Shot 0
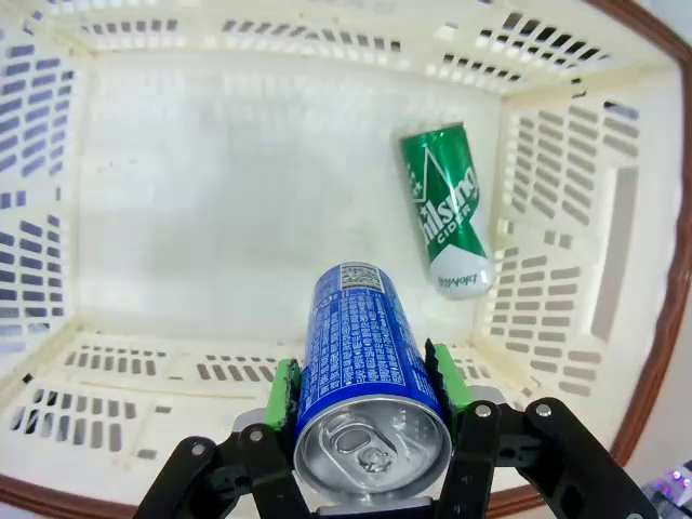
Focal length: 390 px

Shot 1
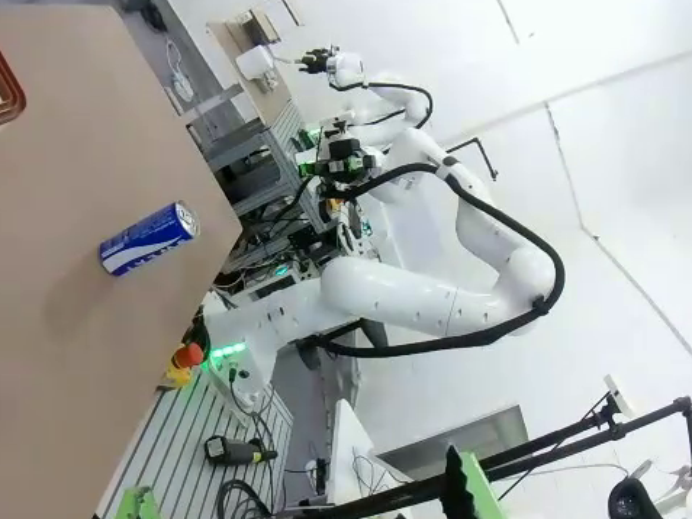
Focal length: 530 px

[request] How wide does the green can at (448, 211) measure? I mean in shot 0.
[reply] 4.7 cm
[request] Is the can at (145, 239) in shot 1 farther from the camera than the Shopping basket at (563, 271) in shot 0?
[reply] yes
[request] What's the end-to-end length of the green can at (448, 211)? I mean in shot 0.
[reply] 12.7 cm
